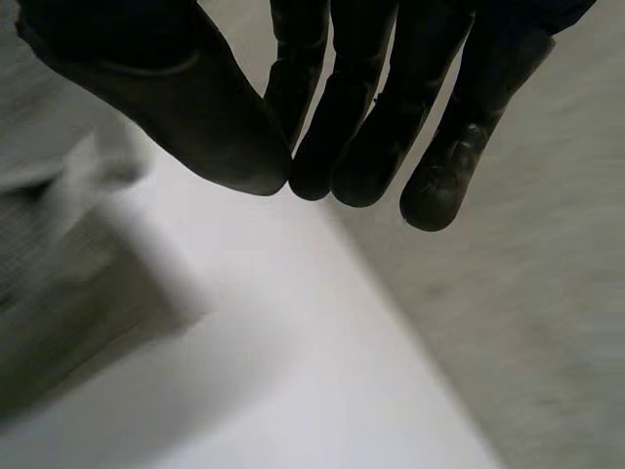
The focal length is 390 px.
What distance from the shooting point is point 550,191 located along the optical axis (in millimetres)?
514

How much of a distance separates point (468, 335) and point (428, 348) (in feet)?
0.206

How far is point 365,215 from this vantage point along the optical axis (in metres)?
0.637

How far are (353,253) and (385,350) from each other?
0.581ft

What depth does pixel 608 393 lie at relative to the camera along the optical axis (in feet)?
1.581

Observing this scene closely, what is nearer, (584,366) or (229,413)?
(229,413)

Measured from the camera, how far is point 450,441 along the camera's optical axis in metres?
0.488

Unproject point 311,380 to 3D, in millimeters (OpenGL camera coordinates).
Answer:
(2, -146, -377)

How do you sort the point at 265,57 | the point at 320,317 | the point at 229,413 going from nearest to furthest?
1. the point at 229,413
2. the point at 320,317
3. the point at 265,57

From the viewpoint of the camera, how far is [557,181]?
51.1cm

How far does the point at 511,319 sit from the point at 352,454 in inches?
12.39

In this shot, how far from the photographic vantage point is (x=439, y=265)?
0.580 m

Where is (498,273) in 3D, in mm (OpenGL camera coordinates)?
(268, -59, -543)

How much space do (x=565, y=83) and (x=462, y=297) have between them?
32.2cm

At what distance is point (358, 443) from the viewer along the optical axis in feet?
1.207

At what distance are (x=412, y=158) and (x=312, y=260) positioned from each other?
0.754ft

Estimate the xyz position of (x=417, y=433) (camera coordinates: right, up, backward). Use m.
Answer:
(0.126, -0.235, -0.445)

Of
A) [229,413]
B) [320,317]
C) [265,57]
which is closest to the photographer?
[229,413]

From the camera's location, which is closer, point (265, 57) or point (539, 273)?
point (539, 273)

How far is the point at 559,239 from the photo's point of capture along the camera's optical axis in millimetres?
509

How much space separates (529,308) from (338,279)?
0.869 feet

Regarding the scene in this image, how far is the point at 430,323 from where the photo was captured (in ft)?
1.924

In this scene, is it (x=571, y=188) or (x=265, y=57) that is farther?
(x=265, y=57)
